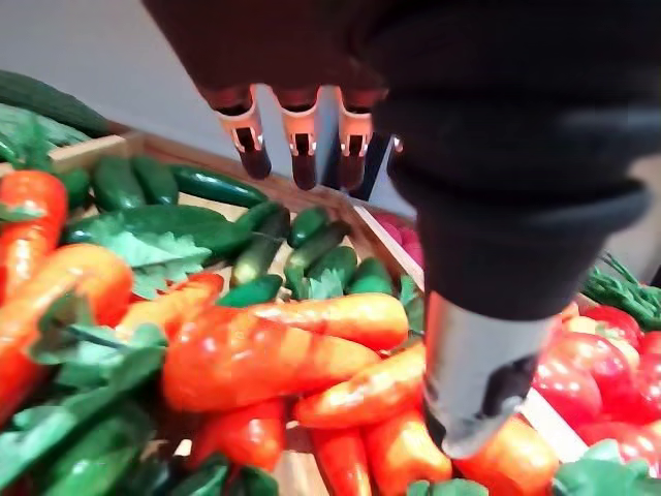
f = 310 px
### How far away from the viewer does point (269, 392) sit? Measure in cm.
Close to 13.7 cm.

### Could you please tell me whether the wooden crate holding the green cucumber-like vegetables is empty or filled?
The crate is filled with green vegetables.

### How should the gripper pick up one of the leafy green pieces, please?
Pinch gently to avoid tearing it.

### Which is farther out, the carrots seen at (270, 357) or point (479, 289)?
The carrots seen at (270, 357) lies farther out.

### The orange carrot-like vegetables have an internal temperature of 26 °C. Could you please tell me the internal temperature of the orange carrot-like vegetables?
Their internal temperature is 26 °C.

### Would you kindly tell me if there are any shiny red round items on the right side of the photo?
Yes, there are shiny red round items on the right side.

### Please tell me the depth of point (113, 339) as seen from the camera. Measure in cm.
Close to 12.3 cm.

